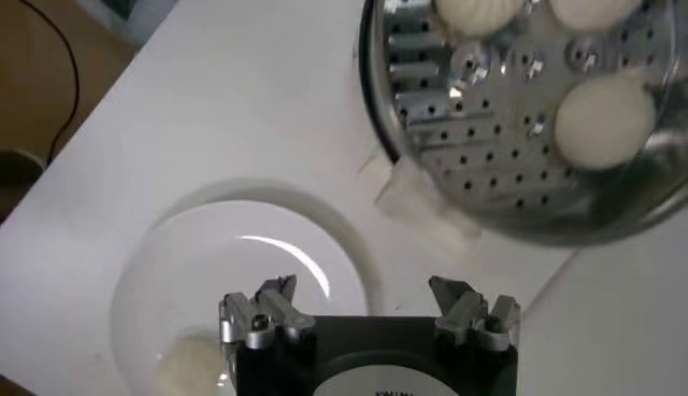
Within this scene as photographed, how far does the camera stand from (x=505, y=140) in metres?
0.316

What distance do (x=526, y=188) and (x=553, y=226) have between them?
0.149ft

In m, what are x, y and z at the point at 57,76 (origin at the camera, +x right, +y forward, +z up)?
(-0.881, 1.072, 0.379)

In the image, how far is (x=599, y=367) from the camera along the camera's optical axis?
0.525 m

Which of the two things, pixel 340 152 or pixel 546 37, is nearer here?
pixel 546 37

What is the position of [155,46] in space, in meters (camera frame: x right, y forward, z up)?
(-0.223, 0.409, 0.180)

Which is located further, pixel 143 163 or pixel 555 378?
pixel 555 378

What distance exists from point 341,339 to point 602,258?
506 millimetres

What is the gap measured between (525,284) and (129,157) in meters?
0.541

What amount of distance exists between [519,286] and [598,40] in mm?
320

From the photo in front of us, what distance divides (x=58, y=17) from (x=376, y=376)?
1.395 meters

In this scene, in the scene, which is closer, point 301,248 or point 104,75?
point 301,248

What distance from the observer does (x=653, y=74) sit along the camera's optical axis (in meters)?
0.324

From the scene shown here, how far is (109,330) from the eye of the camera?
426 mm

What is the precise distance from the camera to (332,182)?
1.480 feet

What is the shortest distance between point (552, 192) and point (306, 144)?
0.893 ft

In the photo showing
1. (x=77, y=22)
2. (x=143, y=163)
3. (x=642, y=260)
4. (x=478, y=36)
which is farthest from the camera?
(x=77, y=22)

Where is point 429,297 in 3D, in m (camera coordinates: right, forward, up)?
(0.111, 0.485, -0.130)

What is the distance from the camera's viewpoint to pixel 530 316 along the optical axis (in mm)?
506

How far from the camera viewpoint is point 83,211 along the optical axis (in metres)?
0.423

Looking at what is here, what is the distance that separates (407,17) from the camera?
291mm

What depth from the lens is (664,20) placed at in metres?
0.317

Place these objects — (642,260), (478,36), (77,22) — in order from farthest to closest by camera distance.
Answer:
(77,22)
(642,260)
(478,36)
